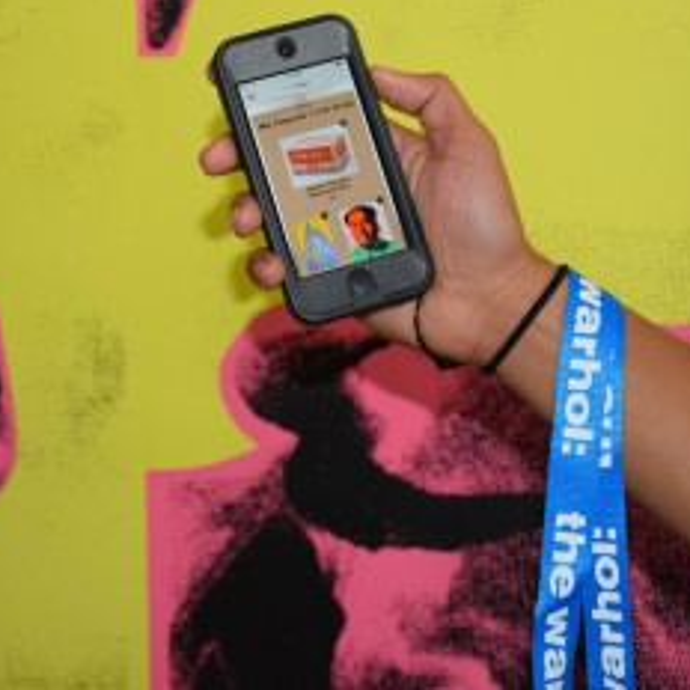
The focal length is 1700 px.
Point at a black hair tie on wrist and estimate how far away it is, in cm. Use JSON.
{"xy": [527, 319], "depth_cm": 74.2}
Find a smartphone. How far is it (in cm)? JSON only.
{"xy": [322, 168], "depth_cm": 75.5}
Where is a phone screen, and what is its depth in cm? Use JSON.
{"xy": [322, 168], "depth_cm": 75.5}
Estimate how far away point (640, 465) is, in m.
0.71
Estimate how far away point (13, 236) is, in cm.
88.5
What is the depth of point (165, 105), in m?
0.87
